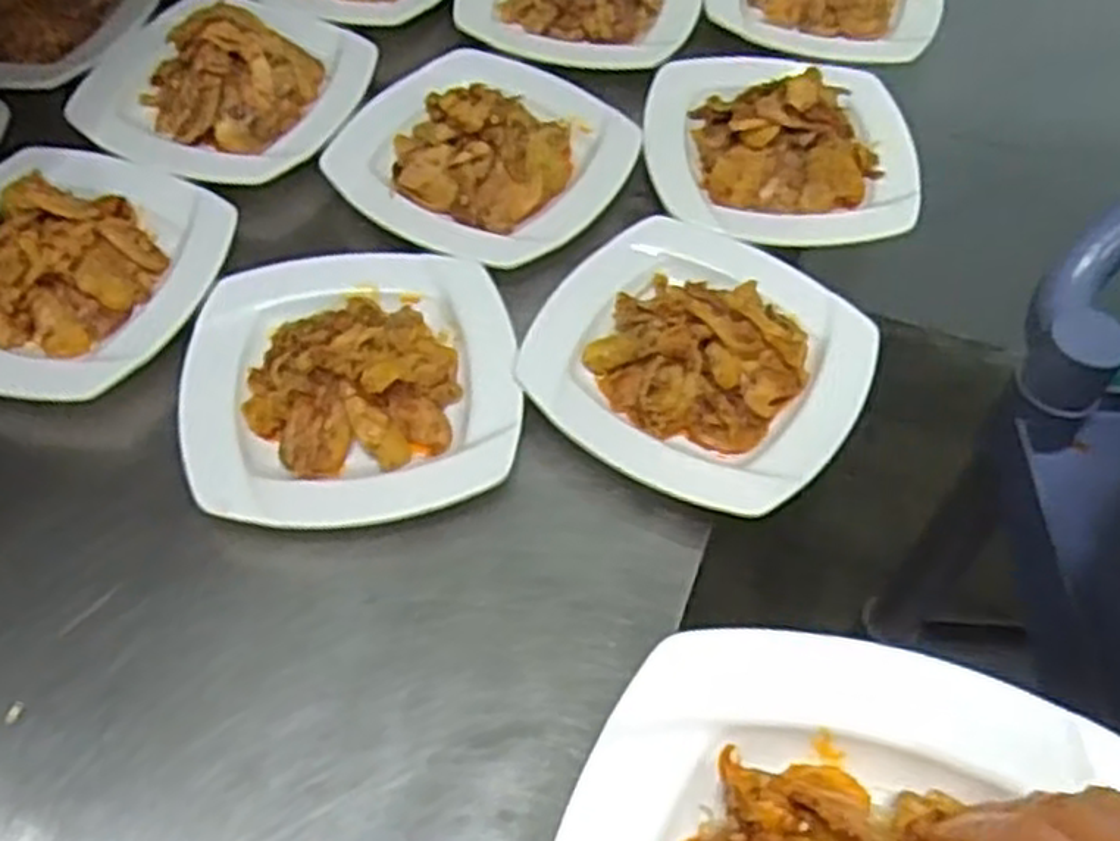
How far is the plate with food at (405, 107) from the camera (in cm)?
74.3
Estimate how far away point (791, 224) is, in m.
0.729
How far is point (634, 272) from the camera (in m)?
0.622
